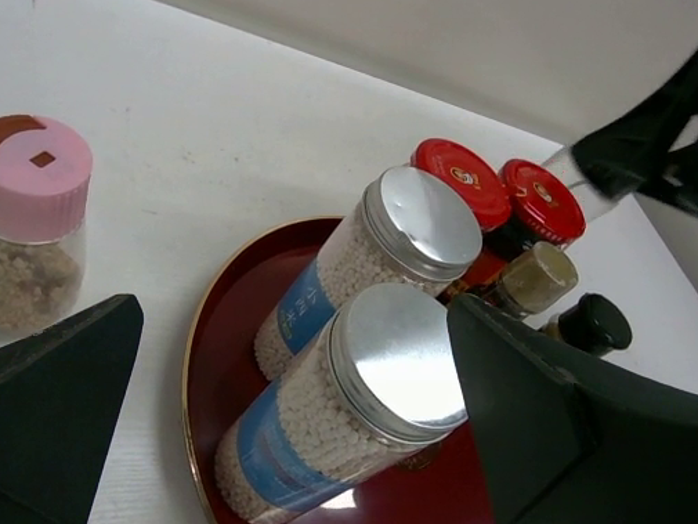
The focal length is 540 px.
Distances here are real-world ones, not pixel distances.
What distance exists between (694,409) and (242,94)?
473 mm

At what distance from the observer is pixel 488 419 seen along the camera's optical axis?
0.396 feet

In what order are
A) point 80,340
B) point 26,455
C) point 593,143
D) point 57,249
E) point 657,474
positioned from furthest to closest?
point 593,143 > point 57,249 > point 80,340 > point 26,455 > point 657,474

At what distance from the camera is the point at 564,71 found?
726 millimetres

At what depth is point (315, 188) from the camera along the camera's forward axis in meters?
0.463

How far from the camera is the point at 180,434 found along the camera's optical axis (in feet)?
0.936

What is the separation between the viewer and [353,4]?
23.38 inches

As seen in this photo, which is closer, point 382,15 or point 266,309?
point 266,309

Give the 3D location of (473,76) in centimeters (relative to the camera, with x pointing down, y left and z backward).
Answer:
(-24.2, -16.2, -70.9)

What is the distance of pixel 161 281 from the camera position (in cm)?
33.3

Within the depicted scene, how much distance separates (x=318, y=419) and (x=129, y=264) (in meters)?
0.192

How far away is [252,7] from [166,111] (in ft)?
0.729

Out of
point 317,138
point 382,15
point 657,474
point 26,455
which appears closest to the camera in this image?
point 657,474

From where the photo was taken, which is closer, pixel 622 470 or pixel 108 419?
pixel 622 470

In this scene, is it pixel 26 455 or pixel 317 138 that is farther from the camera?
pixel 317 138

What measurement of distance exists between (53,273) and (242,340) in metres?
0.123

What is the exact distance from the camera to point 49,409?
9.7cm

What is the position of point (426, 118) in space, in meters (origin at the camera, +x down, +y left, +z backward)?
(-0.170, -0.091, -0.641)

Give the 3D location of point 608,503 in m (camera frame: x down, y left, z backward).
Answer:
(0.032, -0.034, -0.074)

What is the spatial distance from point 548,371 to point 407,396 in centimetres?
9.1

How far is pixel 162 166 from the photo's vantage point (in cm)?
38.8

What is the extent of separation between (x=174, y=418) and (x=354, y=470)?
5.02 inches

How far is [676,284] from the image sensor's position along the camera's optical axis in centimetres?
71.6
